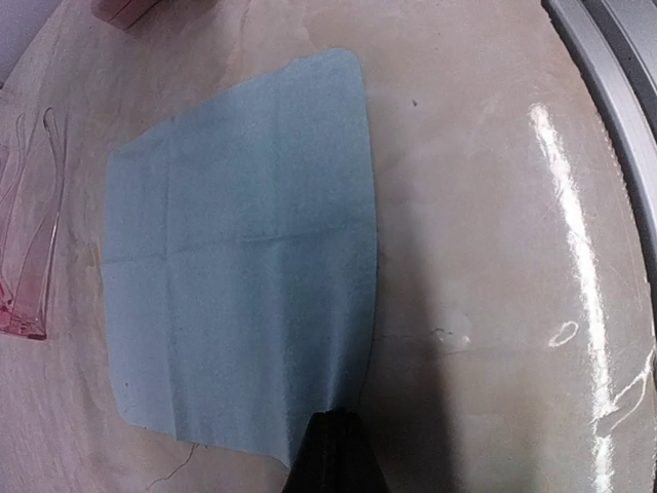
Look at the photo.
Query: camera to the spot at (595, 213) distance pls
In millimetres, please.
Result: About 75 millimetres
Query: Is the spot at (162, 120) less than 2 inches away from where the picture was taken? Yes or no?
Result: No
